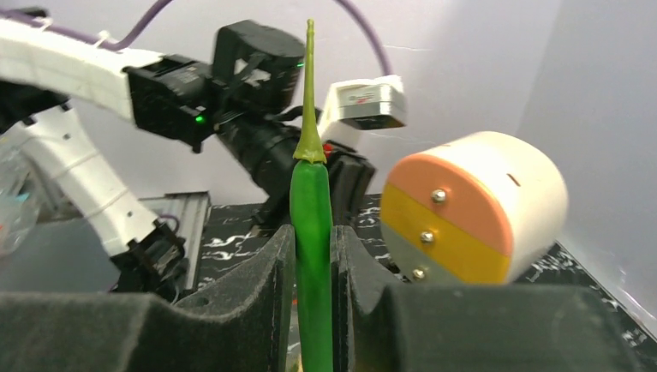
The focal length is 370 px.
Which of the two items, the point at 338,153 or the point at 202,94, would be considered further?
the point at 202,94

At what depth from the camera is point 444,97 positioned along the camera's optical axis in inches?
31.66

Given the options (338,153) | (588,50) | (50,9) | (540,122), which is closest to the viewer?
(338,153)

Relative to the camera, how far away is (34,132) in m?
0.425

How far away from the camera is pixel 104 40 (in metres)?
0.368

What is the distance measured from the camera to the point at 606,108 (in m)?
0.654

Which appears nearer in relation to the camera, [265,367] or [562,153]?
[265,367]

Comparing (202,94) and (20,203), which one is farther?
(20,203)

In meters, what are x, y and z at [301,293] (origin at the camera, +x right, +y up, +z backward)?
(-0.010, -0.040, -0.139)

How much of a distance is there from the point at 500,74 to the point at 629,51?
0.229m

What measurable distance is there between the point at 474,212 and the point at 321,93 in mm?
410

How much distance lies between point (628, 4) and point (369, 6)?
43.2cm

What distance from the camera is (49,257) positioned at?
677 mm

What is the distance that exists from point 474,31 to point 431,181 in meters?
0.404

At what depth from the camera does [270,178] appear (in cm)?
30.8

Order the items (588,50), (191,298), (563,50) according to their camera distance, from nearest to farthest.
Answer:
(191,298) → (588,50) → (563,50)

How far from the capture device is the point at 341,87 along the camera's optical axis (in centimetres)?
27.6

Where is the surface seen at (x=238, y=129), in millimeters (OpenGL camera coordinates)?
(-79, 50, -328)

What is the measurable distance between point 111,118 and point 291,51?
591 mm

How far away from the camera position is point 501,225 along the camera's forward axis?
1.483 ft

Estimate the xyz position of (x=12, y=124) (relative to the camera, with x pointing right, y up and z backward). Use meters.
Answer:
(-0.354, 0.069, -0.418)

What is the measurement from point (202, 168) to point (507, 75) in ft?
2.284

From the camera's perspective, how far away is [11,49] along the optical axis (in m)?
0.362
